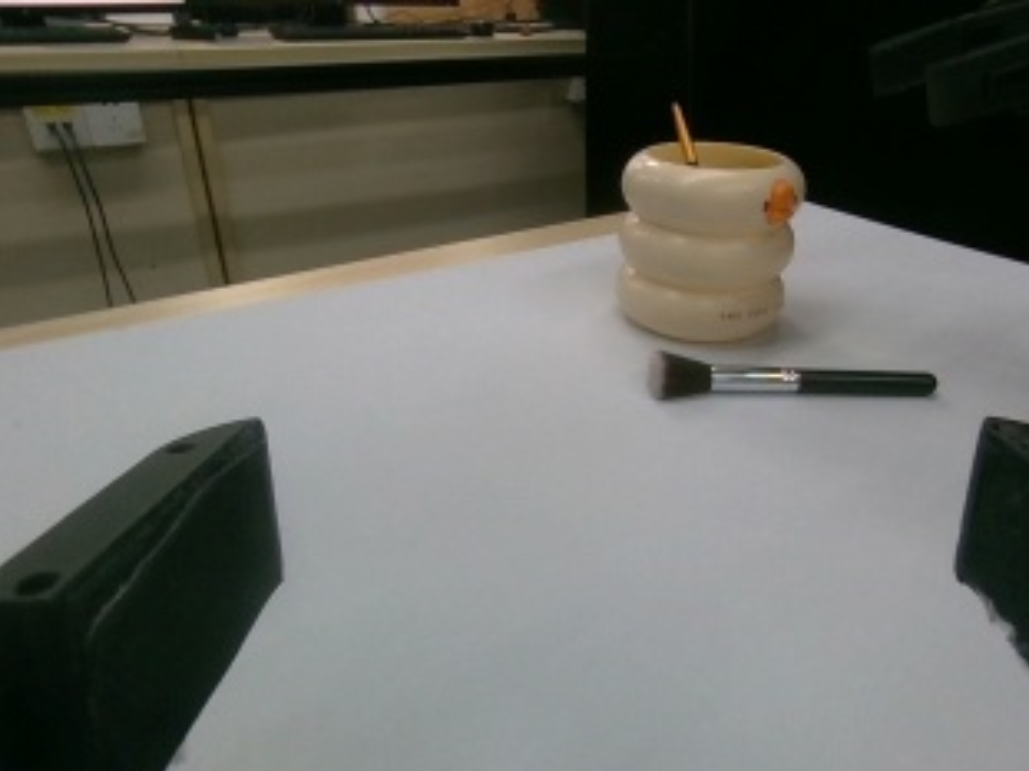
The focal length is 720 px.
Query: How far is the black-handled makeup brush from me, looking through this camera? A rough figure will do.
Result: 37 centimeters
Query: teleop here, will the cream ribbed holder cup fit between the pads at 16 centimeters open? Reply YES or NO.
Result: YES
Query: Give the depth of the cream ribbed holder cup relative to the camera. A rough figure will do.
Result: 39 centimeters
